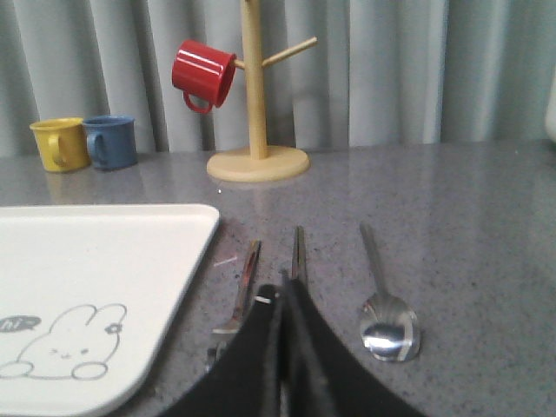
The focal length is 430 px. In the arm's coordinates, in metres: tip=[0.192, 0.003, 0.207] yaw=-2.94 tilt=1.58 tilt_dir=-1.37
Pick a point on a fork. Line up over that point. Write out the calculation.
Fork: at (222, 334)
Where the gripper would land: below the image
Offset right in the image ≈ -0.045 m
Offset up in the image ≈ 0.124 m
Image right, in the arm's axes = (cos(yaw), sin(yaw)) = (cos(-2.94), sin(-2.94)) = (-0.980, -0.200)
Image up, in the arm's axes = (-sin(yaw), cos(yaw)) = (0.200, -0.980)
Move = offset right * image right + offset up * image up = -0.045 * (-0.980, -0.200) + 0.124 * (0.200, -0.980) = (0.069, -0.113) m
New position = tip + move = (0.192, 0.003) + (0.069, -0.113) = (0.261, -0.110) m
Length of the move = sqrt(0.069^2 + (-0.113)^2) = 0.132 m
Lined up before the move (within 0.02 m)? 0.132 >= 0.02, so no
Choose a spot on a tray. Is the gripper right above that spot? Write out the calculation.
Tray: at (95, 277)
Where the gripper would land: below the image
Offset right in the image ≈ -0.157 m
Offset up in the image ≈ 0.205 m
Image right, in the arm's axes = (cos(yaw), sin(yaw)) = (cos(-2.94), sin(-2.94)) = (-0.980, -0.200)
Image up, in the arm's axes = (-sin(yaw), cos(yaw)) = (0.200, -0.980)
Move = offset right * image right + offset up * image up = -0.157 * (-0.980, -0.200) + 0.205 * (0.200, -0.980) = (0.195, -0.169) m
New position = tip + move = (0.192, 0.003) + (0.195, -0.169) = (0.387, -0.166) m
Length of the move = sqrt(0.195^2 + (-0.169)^2) = 0.258 m
Lined up (within 0.02 m)? 0.258 >= 0.02, so no
